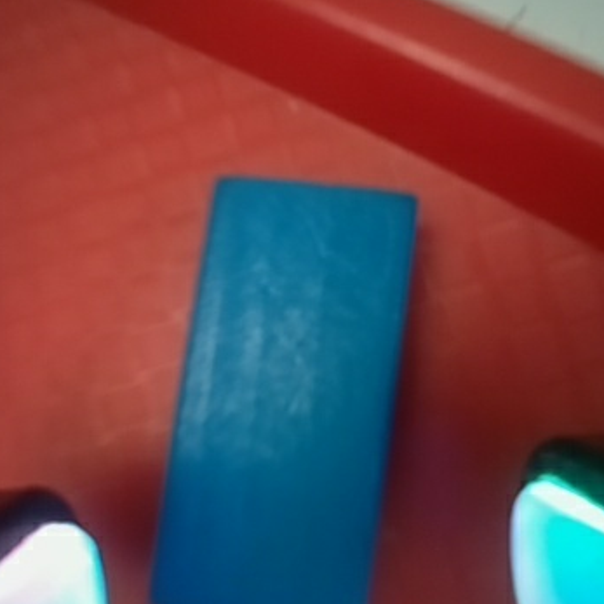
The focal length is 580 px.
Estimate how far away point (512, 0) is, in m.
0.101
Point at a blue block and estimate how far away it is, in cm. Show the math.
Location: (286, 413)
Edges: (178, 397), (392, 426)
Size in pixels = sqrt((392 - 178)^2 + (426 - 397)^2) = 216 px
Physical size ≈ 3.4 cm
Depth = focal length * physical size / size in pixels = 580 * 3.4 / 216 = 9.1 cm
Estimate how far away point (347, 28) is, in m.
0.092
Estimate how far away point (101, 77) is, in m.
0.109
